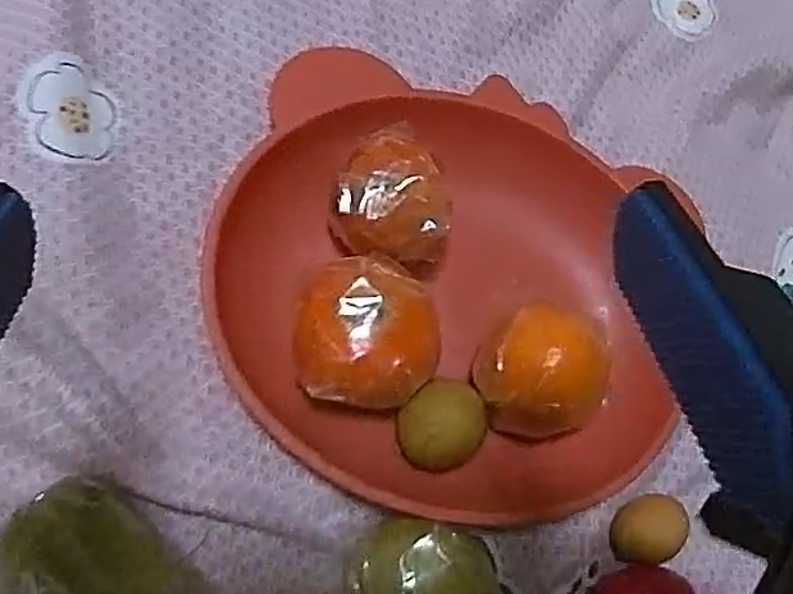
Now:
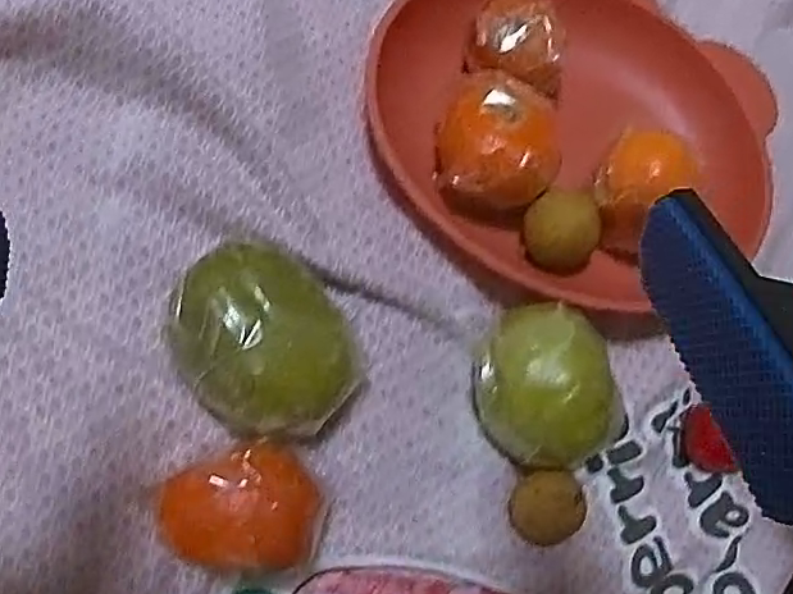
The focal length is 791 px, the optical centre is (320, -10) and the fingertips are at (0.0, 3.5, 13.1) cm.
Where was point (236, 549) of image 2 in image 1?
out of view
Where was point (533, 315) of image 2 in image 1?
[408, 531]
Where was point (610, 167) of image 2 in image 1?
[500, 357]
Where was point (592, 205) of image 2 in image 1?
[478, 402]
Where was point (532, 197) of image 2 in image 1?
[405, 398]
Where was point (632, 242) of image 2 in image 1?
[527, 431]
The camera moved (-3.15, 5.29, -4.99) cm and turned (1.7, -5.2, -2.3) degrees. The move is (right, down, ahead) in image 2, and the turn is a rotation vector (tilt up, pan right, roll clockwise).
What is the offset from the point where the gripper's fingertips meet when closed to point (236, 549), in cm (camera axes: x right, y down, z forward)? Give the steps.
Match in image 1: out of view, so can't triangulate
Depth by eye ≈ 14.7 cm
Right of the camera ≈ -1.9 cm
Down from the camera ≈ 12.8 cm
Offset = (right, down, depth) - fingertips = (-1.9, 12.8, 14.7) - (0.0, 3.5, 13.1) = (-1.9, 9.3, 1.6) cm
Between the fingers? no
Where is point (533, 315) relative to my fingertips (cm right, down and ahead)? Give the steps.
Match in image 1: (408, 531)
Lens distortion: too large to triangulate
Depth by eye ≈ 21.0 cm
Right of the camera ≈ 6.2 cm
Down from the camera ≈ 9.5 cm
Offset = (right, down, depth) - fingertips = (6.2, 9.5, 21.0) - (0.0, 3.5, 13.1) = (6.2, 6.0, 7.9) cm
Between the fingers? no
